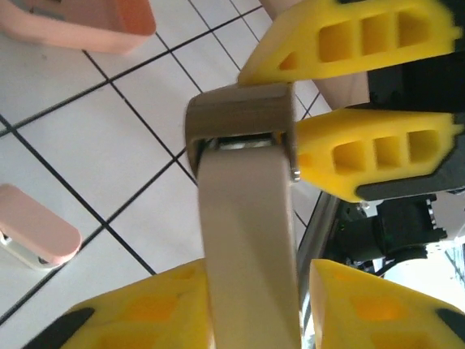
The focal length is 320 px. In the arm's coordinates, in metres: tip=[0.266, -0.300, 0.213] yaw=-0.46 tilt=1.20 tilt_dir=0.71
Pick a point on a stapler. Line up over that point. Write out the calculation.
Stapler: pixel (244, 230)
Spot straight below the gripper: (49, 320)
Error right in the picture ~ -0.023 m, ignoring height (the point only appears right of the landing spot because of the viewpoint)
Error up in the picture ~ 0.003 m
Picture right, in the arm's axes = (cos(yaw), sin(yaw)) = (cos(-0.46), sin(-0.46)) = (0.896, -0.444)
Picture up, in the arm's axes = (-sin(yaw), cos(yaw)) = (0.444, 0.896)
Move = error right * picture right + error up * picture up = -0.023 * (0.896, -0.444) + 0.003 * (0.444, 0.896) = (-0.019, 0.013) m
New position = tip + move = (0.266, -0.300) + (-0.019, 0.013) = (0.247, -0.287) m
Length of the move = sqrt((-0.019)**2 + 0.013**2) = 0.023 m
Lined up to begin with (within 0.02 m)? 0.023 >= 0.02, so no
